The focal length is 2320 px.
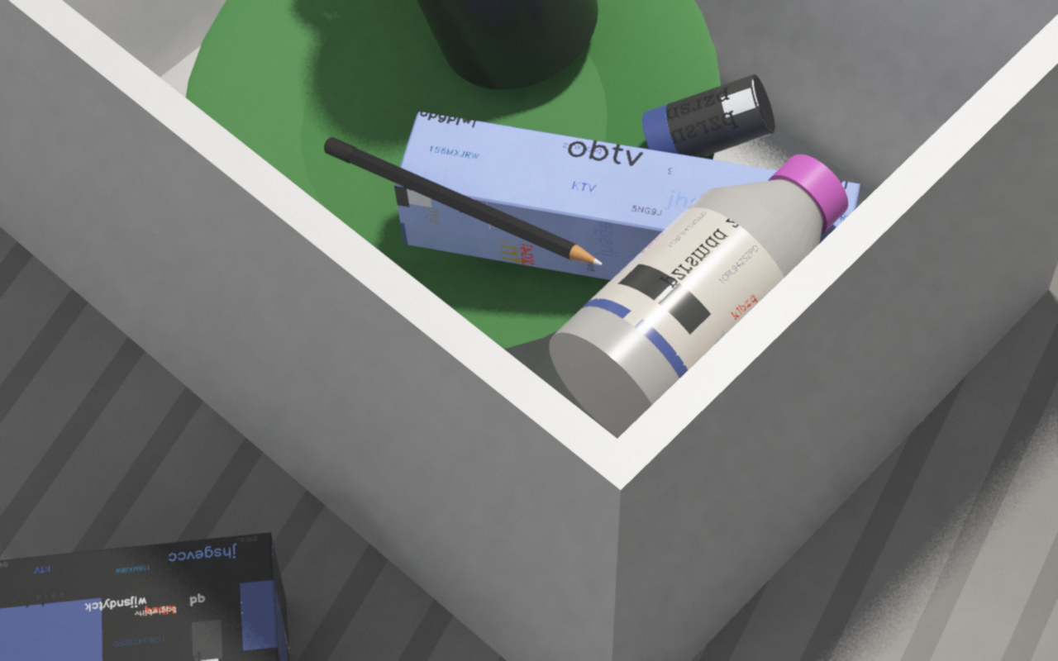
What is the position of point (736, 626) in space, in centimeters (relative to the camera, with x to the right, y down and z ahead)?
(8.6, 12.3, 96.4)

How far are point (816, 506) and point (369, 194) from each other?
0.23 meters

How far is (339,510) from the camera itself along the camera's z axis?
98.6 centimetres

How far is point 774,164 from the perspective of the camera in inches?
42.78

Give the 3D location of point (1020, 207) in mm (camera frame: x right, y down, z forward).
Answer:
(196, -49, 925)

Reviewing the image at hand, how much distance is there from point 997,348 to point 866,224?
0.25 meters

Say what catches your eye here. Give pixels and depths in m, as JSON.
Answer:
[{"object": "bottle", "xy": [692, 288], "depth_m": 0.847}]

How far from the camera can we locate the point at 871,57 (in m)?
1.01

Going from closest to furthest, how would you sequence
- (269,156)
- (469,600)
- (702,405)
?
(702,405) < (469,600) < (269,156)

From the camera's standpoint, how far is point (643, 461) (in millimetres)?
756

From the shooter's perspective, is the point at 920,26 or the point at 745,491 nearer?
the point at 745,491

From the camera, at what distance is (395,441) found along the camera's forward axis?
87.7 centimetres

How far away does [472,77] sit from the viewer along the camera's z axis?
1006 millimetres

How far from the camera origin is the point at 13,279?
1.06 metres

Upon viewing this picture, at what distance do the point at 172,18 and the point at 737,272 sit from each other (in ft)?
1.21

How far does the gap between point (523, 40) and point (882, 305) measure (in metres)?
0.21

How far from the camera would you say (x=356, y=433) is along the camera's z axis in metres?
0.90

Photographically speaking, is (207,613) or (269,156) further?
(269,156)
